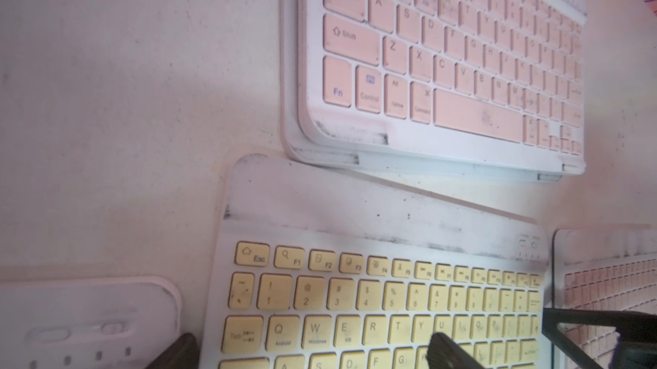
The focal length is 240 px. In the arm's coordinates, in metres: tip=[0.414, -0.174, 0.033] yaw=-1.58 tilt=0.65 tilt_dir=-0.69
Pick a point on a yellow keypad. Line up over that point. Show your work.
Yellow keypad: at (377, 264)
Spot straight below the gripper: (294, 328)
Offset right in the image ≈ 0.048 m
Offset up in the image ≈ 0.024 m
Image right, in the arm's axes = (cos(yaw), sin(yaw)) = (cos(-1.58), sin(-1.58)) = (-0.009, -1.000)
Image up, in the arm's axes = (-sin(yaw), cos(yaw)) = (1.000, -0.009)
Move = offset right × image right + offset up × image up = 0.048 × (-0.009, -1.000) + 0.024 × (1.000, -0.009) = (0.024, -0.048) m
New position = tip + move = (0.414, -0.174) + (0.024, -0.048) = (0.438, -0.222) m
Length of the move = √(0.024² + (-0.048)²) = 0.054 m
Lined up before moving (within 0.02 m)? 0.054 ≥ 0.02, so no
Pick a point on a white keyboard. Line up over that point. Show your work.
White keyboard: at (353, 265)
Spot straight below the gripper: (294, 328)
Offset right in the image ≈ 0.032 m
Offset up in the image ≈ 0.024 m
Image right, in the arm's axes = (cos(yaw), sin(yaw)) = (cos(-1.58), sin(-1.58)) = (-0.009, -1.000)
Image up, in the arm's axes = (-sin(yaw), cos(yaw)) = (1.000, -0.009)
Move = offset right × image right + offset up × image up = 0.032 × (-0.009, -1.000) + 0.024 × (1.000, -0.009) = (0.024, -0.032) m
New position = tip + move = (0.414, -0.174) + (0.024, -0.032) = (0.438, -0.206) m
Length of the move = √(0.024² + (-0.032)²) = 0.040 m
Lined up before moving (within 0.02 m)? 0.040 ≥ 0.02, so no
